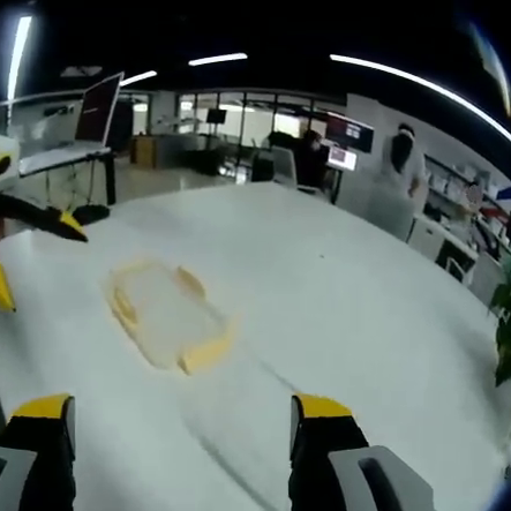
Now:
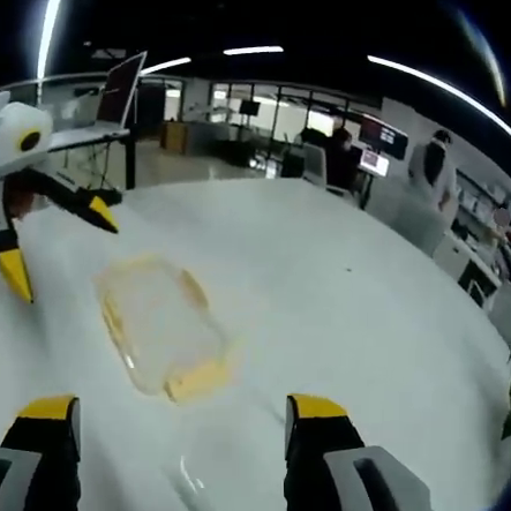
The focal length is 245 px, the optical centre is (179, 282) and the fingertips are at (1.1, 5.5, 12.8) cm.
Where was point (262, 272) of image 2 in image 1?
[247, 265]
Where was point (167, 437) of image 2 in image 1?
[186, 403]
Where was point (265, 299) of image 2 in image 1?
[253, 286]
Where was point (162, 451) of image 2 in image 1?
[182, 415]
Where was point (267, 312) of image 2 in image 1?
[256, 296]
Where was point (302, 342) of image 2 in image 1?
[292, 319]
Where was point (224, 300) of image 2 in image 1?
[218, 289]
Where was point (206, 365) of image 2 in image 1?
[209, 343]
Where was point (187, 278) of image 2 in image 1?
[183, 273]
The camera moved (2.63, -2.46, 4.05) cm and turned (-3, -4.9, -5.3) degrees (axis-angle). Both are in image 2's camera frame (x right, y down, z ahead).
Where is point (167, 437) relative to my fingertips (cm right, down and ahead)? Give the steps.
In image 1: (186, 403)
Lens distortion: too large to triangulate
Depth by eye ≈ 17.2 cm
Right of the camera ≈ -1.0 cm
Down from the camera ≈ 12.8 cm
From the fingertips = (right, down, depth) - fingertips = (-1.0, 12.8, 17.2) - (1.1, 5.5, 12.8) = (-2.1, 7.3, 4.4) cm
Would the fingertips close on that exact spot? no
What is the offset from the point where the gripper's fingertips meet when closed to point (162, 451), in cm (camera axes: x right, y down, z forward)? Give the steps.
In image 1: (182, 415)
Lens distortion: too large to triangulate
Depth by eye ≈ 16.2 cm
Right of the camera ≈ -1.4 cm
Down from the camera ≈ 13.6 cm
From the fingertips = (right, down, depth) - fingertips = (-1.4, 13.6, 16.2) - (1.1, 5.5, 12.8) = (-2.5, 8.1, 3.4) cm
Would the fingertips close on that exact spot? no
